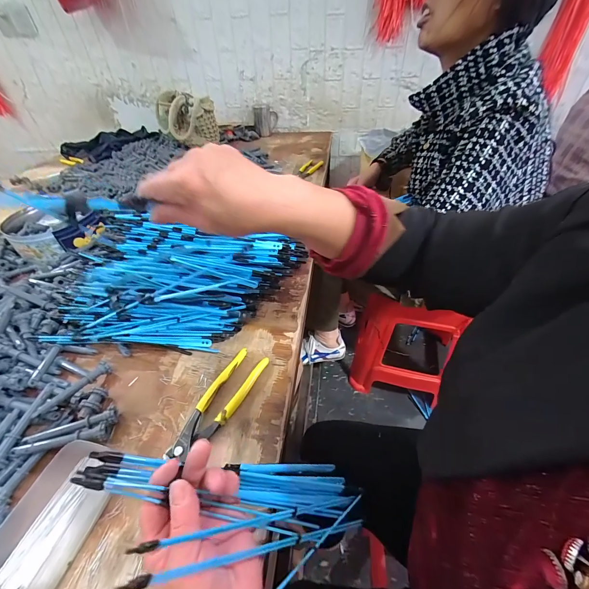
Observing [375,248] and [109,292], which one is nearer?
[375,248]

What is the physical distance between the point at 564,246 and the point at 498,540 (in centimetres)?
18.1

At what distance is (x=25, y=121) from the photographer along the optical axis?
1847 millimetres

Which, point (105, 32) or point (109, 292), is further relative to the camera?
point (105, 32)

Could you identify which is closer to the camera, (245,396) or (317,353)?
(245,396)

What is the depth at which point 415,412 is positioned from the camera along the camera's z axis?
1.160m

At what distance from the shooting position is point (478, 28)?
1.536 feet

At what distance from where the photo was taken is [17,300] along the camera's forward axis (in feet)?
1.571

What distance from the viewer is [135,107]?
5.404ft

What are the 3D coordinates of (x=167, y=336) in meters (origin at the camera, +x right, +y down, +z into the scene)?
(-0.190, 0.062, 0.423)

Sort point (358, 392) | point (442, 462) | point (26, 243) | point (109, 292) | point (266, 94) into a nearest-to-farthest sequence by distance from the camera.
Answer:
point (442, 462), point (109, 292), point (26, 243), point (358, 392), point (266, 94)

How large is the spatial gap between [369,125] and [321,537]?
151.2cm

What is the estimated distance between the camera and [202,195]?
21.1 centimetres

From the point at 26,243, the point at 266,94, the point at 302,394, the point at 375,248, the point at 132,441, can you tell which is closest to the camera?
the point at 375,248

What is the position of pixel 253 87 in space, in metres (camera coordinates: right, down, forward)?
(-0.205, -1.043, 1.424)

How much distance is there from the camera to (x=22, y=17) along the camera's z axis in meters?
1.559

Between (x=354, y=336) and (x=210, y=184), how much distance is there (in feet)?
4.121

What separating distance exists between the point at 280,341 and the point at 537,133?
1.821 feet

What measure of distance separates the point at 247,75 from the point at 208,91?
327 mm

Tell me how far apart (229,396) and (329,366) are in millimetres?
1013

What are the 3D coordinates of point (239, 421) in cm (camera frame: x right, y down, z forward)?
(-6.8, 15.8, 35.3)

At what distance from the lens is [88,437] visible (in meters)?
0.333

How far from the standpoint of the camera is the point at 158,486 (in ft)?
0.721
